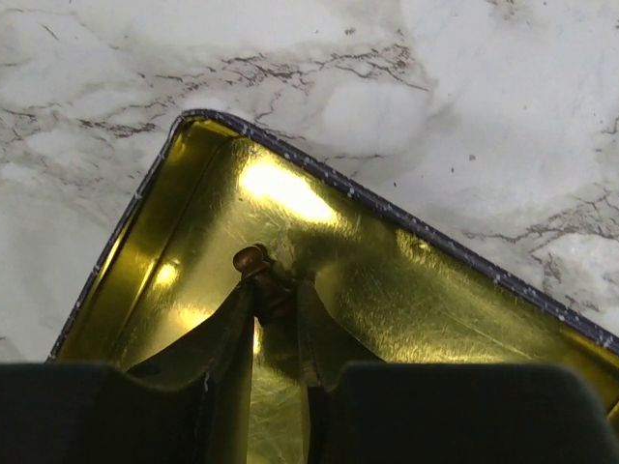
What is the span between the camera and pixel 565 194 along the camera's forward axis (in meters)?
0.149

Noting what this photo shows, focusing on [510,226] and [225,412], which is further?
[510,226]

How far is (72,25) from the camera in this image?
0.156 m

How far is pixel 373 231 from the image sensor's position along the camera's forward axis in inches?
5.90

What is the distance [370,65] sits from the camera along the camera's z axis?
0.149m

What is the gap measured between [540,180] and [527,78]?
1.38 inches

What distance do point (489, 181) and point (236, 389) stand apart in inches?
4.49

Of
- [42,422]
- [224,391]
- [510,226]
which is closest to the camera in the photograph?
[42,422]

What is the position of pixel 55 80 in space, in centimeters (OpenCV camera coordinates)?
(-9.9, -5.9, 15.9)

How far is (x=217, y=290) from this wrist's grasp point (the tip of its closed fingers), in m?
0.026

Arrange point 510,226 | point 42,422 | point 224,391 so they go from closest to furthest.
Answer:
point 42,422 < point 224,391 < point 510,226

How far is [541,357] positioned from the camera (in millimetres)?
151

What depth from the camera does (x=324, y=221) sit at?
15.2cm

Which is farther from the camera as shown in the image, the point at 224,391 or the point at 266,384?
the point at 266,384

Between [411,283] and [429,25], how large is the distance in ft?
0.296

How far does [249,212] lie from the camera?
6.09 inches

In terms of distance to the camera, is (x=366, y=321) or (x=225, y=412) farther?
(x=366, y=321)

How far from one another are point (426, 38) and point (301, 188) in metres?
0.068

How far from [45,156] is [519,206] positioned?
0.595 feet

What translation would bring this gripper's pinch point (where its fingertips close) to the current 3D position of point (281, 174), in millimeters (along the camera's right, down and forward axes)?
(2, -41, 3)

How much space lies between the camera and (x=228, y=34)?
5.99 inches

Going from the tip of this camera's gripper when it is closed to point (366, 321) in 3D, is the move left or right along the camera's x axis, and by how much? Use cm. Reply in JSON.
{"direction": "right", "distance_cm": 3.2}

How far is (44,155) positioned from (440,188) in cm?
15.4

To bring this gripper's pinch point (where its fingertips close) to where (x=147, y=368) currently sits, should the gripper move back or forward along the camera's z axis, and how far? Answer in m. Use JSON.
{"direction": "back", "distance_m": 0.076}

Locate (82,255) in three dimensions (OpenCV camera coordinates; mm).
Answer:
(-92, 10, 166)

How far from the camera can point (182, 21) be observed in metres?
0.153

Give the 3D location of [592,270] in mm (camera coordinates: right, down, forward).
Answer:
(100, 14, 151)
